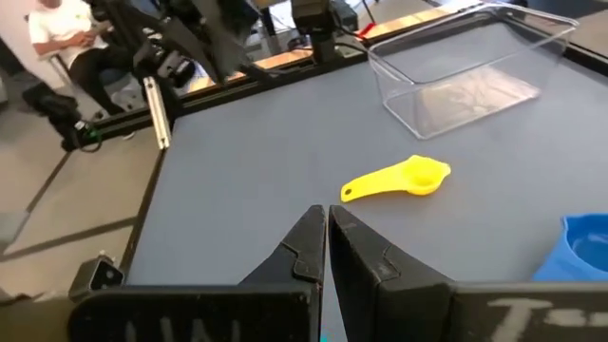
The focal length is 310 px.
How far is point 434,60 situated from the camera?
612 millimetres

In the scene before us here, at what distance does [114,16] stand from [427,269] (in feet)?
2.40

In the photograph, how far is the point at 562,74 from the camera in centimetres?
47.9

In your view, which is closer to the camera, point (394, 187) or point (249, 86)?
point (394, 187)

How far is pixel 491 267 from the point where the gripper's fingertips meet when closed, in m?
0.26

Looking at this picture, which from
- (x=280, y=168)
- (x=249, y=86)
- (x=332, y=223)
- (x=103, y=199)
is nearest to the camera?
(x=332, y=223)

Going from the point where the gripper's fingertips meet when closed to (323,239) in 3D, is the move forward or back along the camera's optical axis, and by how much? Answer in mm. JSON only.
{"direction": "back", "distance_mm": 31}

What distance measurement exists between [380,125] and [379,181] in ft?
0.50

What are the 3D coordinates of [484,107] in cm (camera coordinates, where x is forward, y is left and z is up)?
(44.1, -26.0, 8.9)

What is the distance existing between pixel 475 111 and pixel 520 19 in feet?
0.93

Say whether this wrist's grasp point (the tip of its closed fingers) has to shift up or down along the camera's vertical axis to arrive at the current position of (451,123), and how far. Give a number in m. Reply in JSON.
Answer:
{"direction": "up", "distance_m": 0.086}

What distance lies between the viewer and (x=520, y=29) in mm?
575

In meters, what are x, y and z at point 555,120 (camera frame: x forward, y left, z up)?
(0.412, -0.339, 0.067)

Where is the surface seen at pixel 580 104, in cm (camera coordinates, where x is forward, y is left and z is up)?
(42.1, -38.2, 9.0)

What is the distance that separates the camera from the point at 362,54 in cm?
69.8

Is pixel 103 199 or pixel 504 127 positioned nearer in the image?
pixel 504 127

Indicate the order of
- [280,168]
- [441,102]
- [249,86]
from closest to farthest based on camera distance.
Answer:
1. [441,102]
2. [280,168]
3. [249,86]

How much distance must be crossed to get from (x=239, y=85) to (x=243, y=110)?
4.16 inches

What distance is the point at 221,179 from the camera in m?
0.51

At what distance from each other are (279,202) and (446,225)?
8.41 inches

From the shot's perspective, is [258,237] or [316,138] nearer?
[258,237]

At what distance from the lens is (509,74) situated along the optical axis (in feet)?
1.34

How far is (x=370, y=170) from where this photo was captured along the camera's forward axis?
0.43 meters

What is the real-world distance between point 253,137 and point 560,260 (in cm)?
47.2

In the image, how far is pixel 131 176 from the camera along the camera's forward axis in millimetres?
660

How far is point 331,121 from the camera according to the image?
55.7cm

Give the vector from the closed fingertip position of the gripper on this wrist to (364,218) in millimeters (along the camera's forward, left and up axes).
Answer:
(265, -64, -41)
